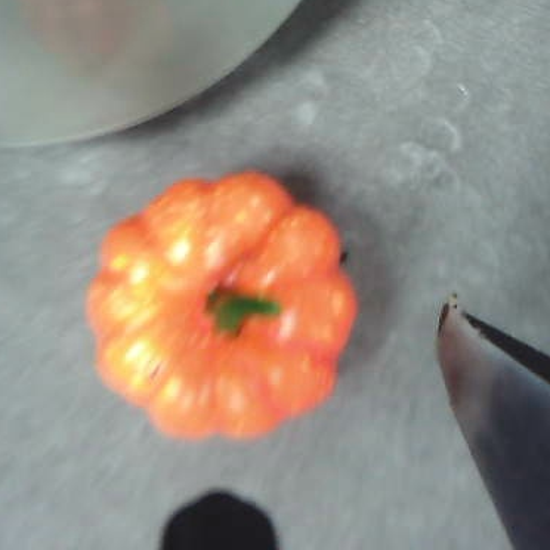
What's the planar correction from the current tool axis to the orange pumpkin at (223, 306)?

Right: 0.005 m / down: 0.027 m.

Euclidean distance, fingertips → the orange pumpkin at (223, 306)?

0.058 m.

